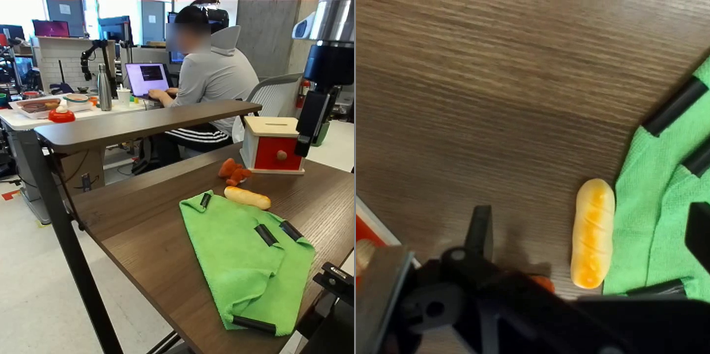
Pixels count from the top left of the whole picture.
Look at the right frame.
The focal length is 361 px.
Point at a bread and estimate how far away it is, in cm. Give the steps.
Pixel: (592, 234)
Edges: (572, 232), (612, 234)
Span in the image = sqrt((612 - 572)^2 + (234 - 232)^2) = 40 px
True span: about 3.3 cm
Distance from the camera = focal length * true span / span in the image = 361 * 3.3 / 40 = 29.8 cm
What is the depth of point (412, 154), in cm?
28.8
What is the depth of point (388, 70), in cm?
26.3
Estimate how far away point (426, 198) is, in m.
0.30
